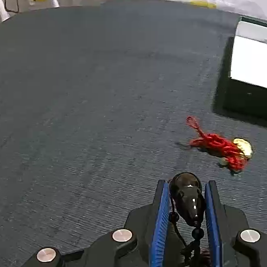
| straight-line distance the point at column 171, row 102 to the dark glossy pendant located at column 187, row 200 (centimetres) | 14.5 |
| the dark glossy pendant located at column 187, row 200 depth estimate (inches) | 4.3 |
